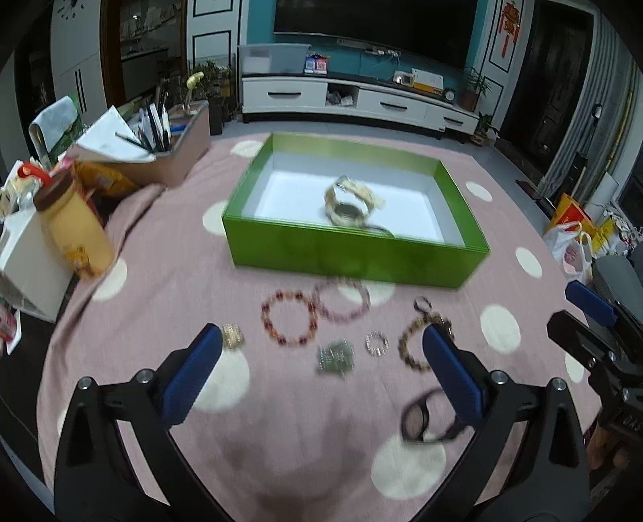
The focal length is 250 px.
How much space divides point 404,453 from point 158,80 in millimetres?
4077

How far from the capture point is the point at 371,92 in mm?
1529

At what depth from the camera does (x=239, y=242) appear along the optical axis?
0.775 ft

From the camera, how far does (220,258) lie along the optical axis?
0.891 feet

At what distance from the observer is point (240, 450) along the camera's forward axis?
14.6 cm

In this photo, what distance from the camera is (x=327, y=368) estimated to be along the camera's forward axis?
0.20m

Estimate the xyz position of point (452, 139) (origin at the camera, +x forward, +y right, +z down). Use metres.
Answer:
(1.993, 1.282, -1.123)

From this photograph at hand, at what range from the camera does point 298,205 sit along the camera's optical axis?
1.125ft

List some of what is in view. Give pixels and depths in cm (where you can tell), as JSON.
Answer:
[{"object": "red bead bracelet", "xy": [288, 317]}, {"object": "brown bead bracelet", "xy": [418, 341]}, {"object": "white box", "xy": [27, 256]}, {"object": "dark watch", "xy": [426, 415], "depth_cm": 16.0}, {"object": "yellow jar", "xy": [76, 231]}, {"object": "cream watch", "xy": [352, 198]}]

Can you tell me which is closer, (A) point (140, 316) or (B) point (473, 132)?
(A) point (140, 316)

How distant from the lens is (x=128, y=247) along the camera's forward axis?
262 mm

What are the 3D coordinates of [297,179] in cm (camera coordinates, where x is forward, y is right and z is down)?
(38.6, -3.9, -12.1)

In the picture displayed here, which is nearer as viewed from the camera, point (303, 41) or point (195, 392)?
point (195, 392)

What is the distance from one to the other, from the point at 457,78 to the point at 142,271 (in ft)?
8.75

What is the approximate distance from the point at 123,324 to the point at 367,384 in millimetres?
261

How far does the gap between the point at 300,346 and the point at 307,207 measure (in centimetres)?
19.7

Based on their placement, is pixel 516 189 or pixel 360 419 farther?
pixel 516 189

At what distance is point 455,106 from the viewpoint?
1.70 meters
